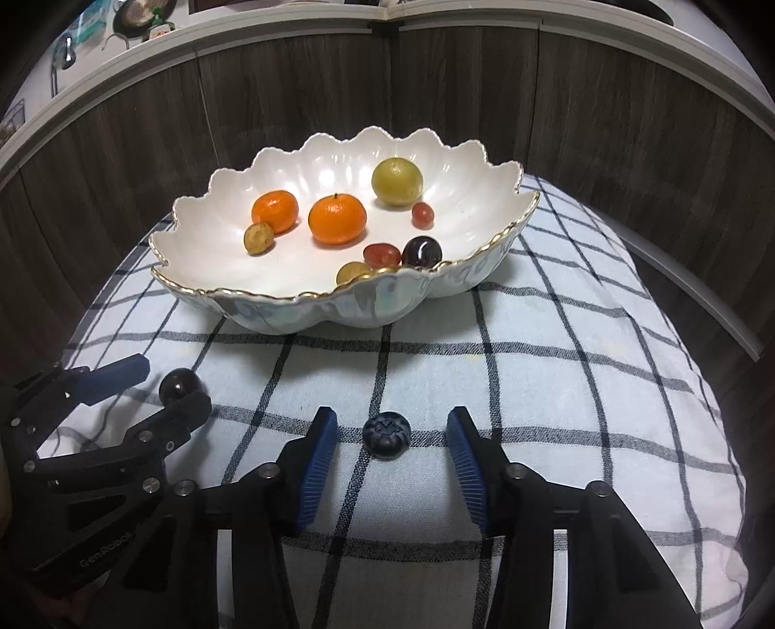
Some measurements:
need width of the blueberry at x=386, y=433
A. 0.8 inches
B. 0.4 inches
Answer: A.
Checking: how far is the green fruit from my camera right now?
A. 9.5 inches
B. 5.5 inches
Answer: A.
Which of the checked cloth and the blueberry at x=386, y=433 is the camera farther from?
A. the blueberry
B. the checked cloth
Answer: B.
